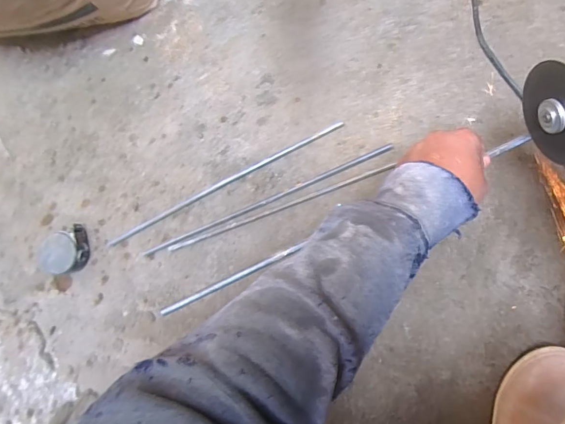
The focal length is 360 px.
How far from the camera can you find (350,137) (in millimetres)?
500

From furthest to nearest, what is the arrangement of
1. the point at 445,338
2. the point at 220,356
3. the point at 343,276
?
the point at 445,338 > the point at 343,276 > the point at 220,356

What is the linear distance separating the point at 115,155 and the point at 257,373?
470 millimetres

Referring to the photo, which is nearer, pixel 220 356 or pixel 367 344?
pixel 220 356

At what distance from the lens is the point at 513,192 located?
1.501 feet

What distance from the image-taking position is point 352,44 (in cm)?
49.8

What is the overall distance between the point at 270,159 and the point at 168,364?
1.125ft

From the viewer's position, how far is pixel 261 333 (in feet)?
0.712

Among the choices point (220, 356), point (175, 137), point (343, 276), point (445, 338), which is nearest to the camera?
point (220, 356)

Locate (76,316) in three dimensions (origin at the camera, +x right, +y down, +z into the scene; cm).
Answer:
(-32.7, 16.5, 58.2)

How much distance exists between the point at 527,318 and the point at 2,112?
32.45 inches

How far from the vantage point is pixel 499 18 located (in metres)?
0.469

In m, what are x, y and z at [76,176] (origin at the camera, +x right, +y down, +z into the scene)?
(-0.327, -0.057, 0.581)

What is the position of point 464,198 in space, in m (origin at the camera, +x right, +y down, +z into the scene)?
(0.139, -0.011, 0.268)

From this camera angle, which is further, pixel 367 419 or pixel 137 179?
pixel 137 179

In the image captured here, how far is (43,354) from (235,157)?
43.4 cm

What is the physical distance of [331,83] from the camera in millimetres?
503

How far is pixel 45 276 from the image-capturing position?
590 millimetres

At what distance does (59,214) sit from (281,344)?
521 mm

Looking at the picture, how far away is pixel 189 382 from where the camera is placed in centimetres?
20.5

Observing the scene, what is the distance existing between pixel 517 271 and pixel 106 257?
1.949 ft

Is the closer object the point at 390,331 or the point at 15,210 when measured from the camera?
the point at 390,331

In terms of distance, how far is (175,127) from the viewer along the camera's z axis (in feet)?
1.783
